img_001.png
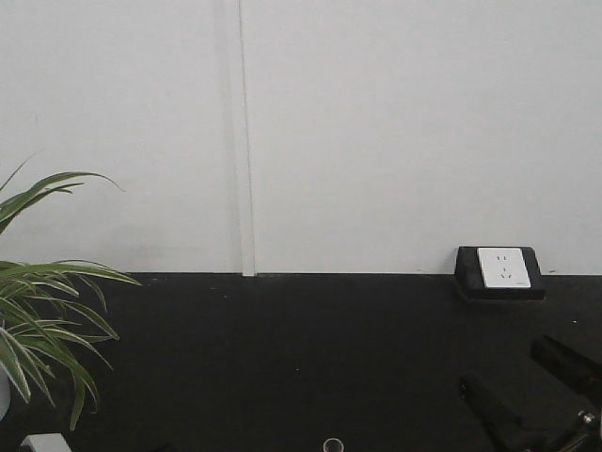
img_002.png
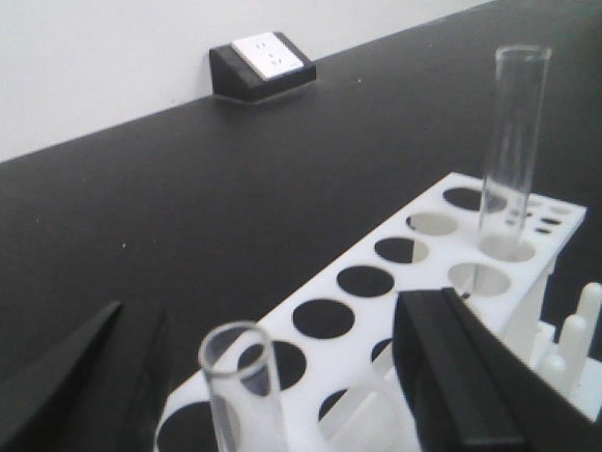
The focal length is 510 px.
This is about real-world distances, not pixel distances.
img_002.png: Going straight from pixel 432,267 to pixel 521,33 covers 38 inches.
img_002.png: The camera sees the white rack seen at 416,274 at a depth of 8 inches.
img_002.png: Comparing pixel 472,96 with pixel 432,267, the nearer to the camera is pixel 432,267.
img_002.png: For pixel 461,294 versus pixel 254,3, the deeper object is pixel 254,3.
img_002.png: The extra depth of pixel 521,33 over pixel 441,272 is 31 inches.
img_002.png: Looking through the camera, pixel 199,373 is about 7 inches away.
